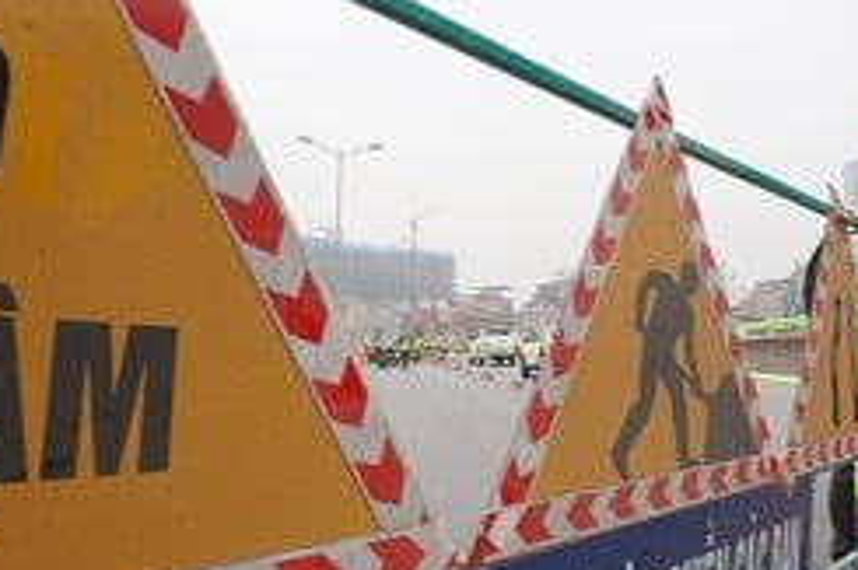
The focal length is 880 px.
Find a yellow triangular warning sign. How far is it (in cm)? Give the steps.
Position in the image: (635, 368)
Opposite edges: (593, 529), (663, 92)
Size in pixels = sqrt((663 - 593)^2 + (529 - 92)^2) = 443 px
Physical size ≈ 73.7 cm
Distance from the camera = focal length * physical size / size in pixels = 880 * 73.7 / 443 = 146.4 cm
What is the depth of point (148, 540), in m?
0.906
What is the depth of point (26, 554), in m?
0.846
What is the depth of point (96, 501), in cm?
88.3
